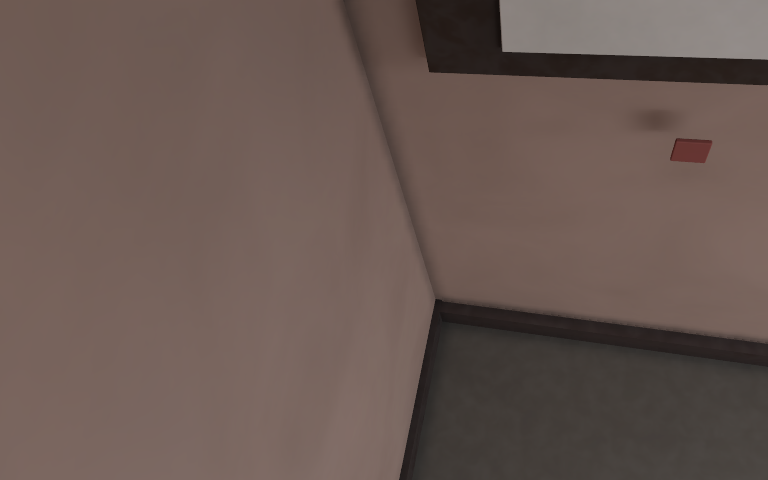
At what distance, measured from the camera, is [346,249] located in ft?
3.963

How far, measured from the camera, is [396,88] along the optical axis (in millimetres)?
1227

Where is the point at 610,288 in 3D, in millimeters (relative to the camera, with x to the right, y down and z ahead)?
(586, 125, 1750)

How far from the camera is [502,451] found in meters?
1.900

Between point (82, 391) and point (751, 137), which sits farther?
point (751, 137)

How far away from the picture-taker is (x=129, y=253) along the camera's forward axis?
61.7 centimetres

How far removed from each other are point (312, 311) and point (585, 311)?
3.548 ft

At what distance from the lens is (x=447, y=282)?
1944 millimetres

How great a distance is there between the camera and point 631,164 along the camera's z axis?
127.3 cm

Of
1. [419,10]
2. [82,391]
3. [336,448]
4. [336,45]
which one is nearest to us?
[82,391]

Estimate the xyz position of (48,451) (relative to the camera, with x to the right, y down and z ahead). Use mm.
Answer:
(-269, 170, 544)

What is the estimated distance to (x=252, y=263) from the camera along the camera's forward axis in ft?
2.812

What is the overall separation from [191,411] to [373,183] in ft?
2.216

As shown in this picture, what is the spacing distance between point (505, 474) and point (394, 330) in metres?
0.590

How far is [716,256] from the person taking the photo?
1.497m

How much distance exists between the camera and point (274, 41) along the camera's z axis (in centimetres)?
85.2

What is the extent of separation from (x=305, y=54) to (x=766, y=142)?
78.4 centimetres

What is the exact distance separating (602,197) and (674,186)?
0.464ft

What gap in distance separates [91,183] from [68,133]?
48 millimetres

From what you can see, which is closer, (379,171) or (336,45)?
(336,45)

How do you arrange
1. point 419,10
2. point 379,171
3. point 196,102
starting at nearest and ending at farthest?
point 196,102
point 419,10
point 379,171

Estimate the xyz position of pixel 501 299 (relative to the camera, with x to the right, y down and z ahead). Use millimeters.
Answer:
(341, 173, 1967)

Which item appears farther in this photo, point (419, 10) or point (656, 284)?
point (656, 284)
